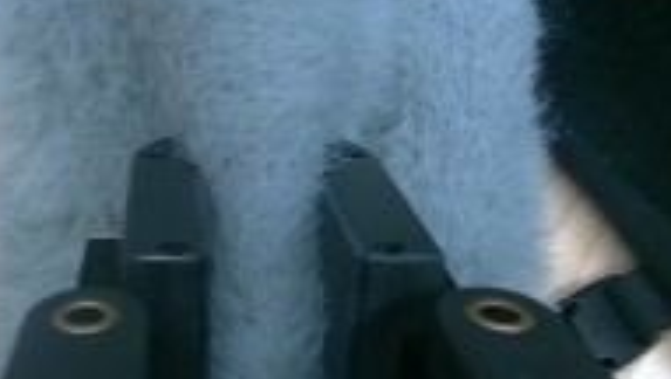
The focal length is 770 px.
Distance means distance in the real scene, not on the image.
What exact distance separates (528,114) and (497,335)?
5.6cm

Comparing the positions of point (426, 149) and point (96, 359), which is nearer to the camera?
point (96, 359)

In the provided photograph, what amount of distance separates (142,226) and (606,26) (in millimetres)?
89

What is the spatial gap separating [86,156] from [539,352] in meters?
0.070

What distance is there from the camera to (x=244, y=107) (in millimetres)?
105

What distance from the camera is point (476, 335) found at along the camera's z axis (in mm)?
76

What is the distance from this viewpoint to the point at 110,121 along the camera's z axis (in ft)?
0.366

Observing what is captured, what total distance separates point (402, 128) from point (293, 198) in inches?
1.07

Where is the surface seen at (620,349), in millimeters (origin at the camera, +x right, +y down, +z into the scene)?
(45, 26, 132)

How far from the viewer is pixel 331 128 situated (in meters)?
0.112

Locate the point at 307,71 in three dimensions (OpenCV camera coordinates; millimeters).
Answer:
(-4, -17, 110)

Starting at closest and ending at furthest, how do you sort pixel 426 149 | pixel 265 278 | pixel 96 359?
pixel 96 359, pixel 265 278, pixel 426 149

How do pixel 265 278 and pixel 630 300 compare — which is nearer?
pixel 265 278

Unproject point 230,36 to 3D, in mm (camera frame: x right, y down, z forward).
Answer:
(-15, -22, 108)

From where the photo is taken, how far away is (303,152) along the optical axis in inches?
4.14

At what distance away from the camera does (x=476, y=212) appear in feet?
0.390

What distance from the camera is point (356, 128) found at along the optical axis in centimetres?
11.7

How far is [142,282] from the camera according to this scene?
0.079 metres

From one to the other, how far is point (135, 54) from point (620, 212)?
0.081 meters

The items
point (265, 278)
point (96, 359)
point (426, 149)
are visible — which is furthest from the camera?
point (426, 149)

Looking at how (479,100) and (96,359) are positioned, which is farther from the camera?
(479,100)

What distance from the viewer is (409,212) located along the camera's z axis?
0.094 meters
